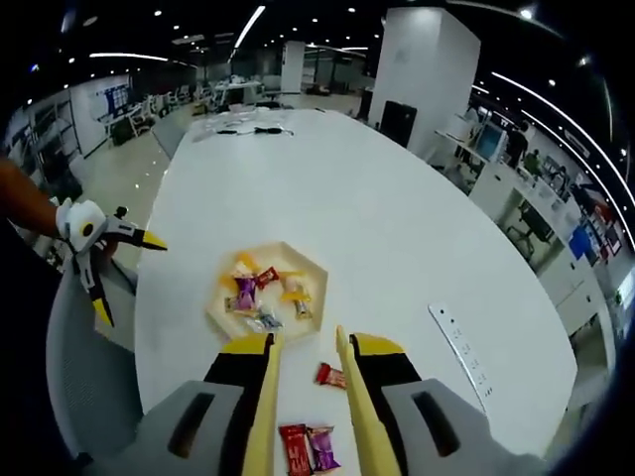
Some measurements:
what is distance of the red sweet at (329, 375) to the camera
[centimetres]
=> about 26.8 cm
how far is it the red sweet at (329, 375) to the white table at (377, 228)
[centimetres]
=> about 37.2 cm
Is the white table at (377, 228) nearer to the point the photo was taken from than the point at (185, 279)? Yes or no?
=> no
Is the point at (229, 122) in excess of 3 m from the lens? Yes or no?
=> no
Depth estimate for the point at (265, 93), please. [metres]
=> about 4.390 m
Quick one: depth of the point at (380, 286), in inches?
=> about 15.8 in
